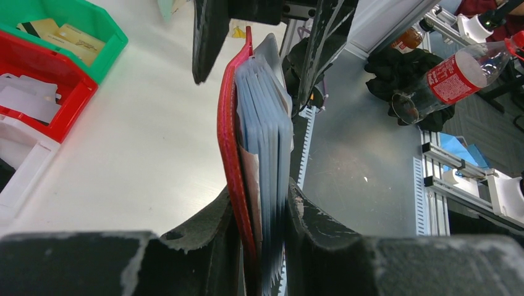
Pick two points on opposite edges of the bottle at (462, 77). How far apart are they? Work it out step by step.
Physical span ≈ 9.9 cm
Endpoints: (451, 57), (471, 94)
Apparent span = √((471 − 451)² + (94 − 57)²) = 42 px
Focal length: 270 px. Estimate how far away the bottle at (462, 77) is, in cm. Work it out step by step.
Depth = focal length × physical span ÷ apparent span = 270 × 9.9 ÷ 42 = 63.6 cm
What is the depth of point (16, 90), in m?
0.42
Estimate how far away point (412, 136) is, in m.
0.81
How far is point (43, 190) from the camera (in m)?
0.40
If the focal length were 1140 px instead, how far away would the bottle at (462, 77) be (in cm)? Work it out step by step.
Depth = focal length × physical span ÷ apparent span = 1140 × 9.9 ÷ 42 = 268.7 cm
